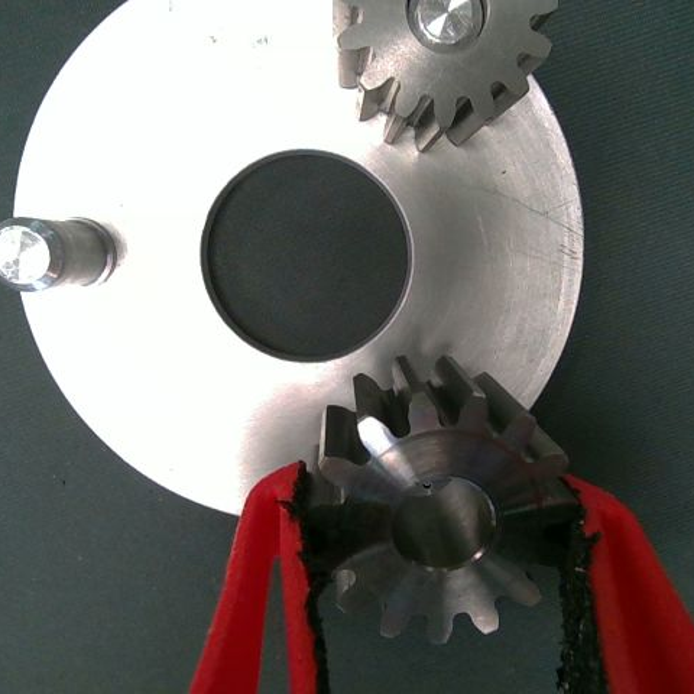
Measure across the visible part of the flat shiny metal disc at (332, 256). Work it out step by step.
Actual span ≈ 10.8 cm
Edge pixels: (122, 256), (580, 256)
Span in pixels = 580 - 122 = 458 px
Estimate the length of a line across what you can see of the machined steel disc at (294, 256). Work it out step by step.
Actual span ≈ 10.9 cm
Edge pixels: (119, 256), (580, 256)
Span in pixels = 580 - 119 = 461 px
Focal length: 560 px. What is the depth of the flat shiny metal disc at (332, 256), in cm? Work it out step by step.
Distance = focal length · actual span / span in pixels = 560 · 10.8 / 458 = 13.2 cm
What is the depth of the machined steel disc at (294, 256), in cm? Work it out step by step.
Distance = focal length · actual span / span in pixels = 560 · 10.9 / 461 = 13.2 cm
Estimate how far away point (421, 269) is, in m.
0.135
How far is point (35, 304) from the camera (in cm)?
12.9
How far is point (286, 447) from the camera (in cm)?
14.0
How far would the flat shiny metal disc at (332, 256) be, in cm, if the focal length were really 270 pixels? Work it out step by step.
Distance = focal length · actual span / span in pixels = 270 · 10.8 / 458 = 6.4 cm
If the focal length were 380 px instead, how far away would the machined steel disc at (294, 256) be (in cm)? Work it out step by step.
Distance = focal length · actual span / span in pixels = 380 · 10.9 / 461 = 9.0 cm
